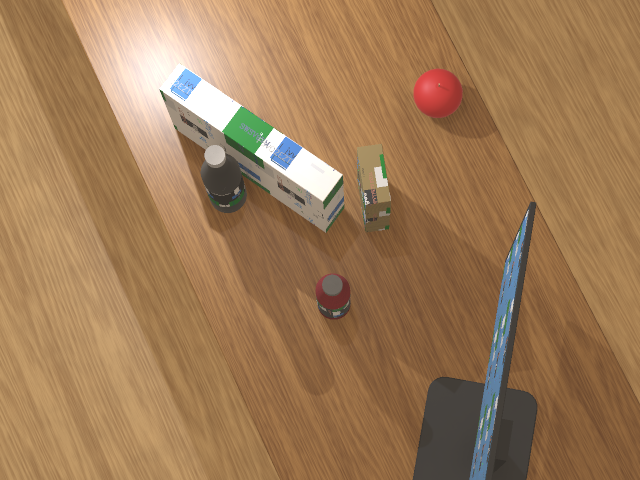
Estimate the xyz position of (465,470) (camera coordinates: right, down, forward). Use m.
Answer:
(0.221, 0.351, 2.352)

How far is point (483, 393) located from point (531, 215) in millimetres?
408

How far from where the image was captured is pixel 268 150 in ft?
7.460

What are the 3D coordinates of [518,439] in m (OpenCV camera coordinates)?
(0.303, 0.305, 2.360)

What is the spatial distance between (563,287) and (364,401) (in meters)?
0.360

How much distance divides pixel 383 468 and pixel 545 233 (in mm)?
450

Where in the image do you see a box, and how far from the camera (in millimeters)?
(254,148), 2275 millimeters

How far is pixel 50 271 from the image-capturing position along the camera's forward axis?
3.168m

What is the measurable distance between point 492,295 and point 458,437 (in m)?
0.230

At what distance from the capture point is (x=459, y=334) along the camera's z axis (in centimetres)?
240.8

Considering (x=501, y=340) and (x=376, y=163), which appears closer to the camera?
(x=501, y=340)

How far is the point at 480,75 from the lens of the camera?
3.237 metres

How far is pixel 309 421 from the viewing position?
238.4cm

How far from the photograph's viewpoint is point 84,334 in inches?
123.48

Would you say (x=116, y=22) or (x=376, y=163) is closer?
(x=376, y=163)

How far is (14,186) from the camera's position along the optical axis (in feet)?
10.531

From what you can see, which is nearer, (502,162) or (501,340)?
(501,340)

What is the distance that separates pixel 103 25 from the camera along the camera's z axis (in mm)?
2538
